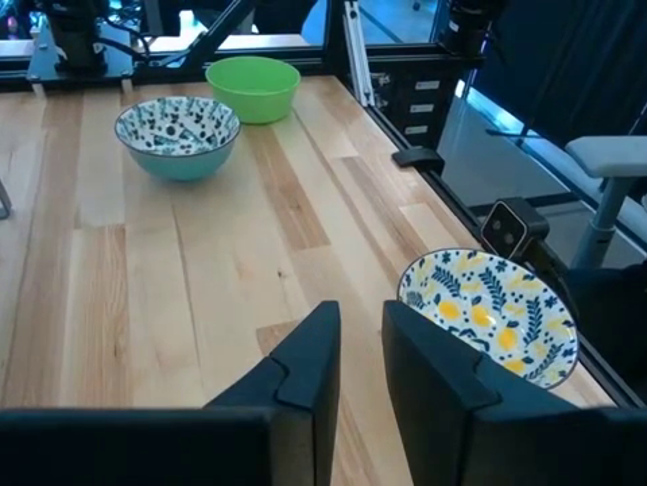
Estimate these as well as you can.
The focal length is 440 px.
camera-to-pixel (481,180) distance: 2075 millimetres
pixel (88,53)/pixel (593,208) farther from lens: pixel (593,208)
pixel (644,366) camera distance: 596 millimetres
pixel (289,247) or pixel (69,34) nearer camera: pixel (289,247)
